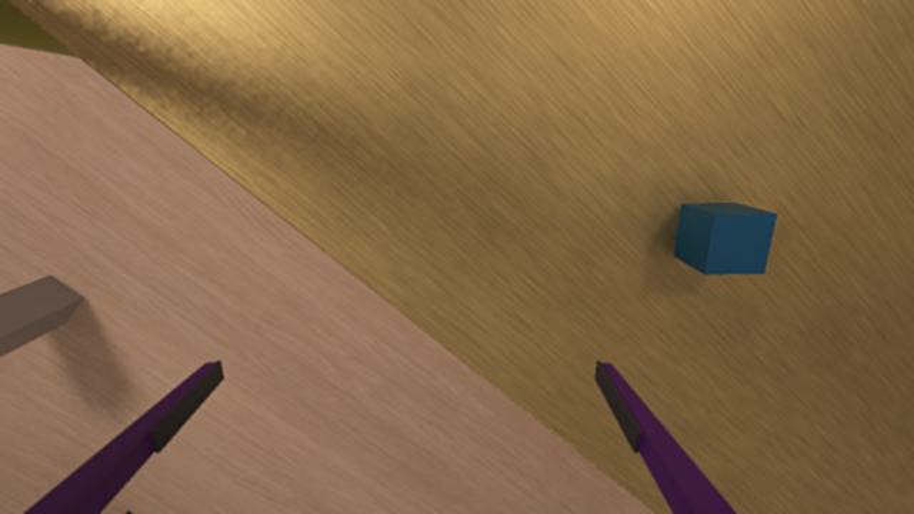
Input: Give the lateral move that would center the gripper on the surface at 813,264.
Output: right: 12.2 in
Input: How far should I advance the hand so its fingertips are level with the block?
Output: 8.0 in
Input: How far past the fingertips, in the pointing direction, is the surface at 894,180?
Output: 9.9 in
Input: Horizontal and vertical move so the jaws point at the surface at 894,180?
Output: right: 14.1 in, up: 0.3 in
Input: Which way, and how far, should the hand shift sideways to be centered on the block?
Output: right: 7.9 in
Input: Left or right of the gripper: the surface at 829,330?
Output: right
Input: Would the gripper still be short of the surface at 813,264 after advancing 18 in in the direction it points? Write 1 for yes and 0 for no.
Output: 0
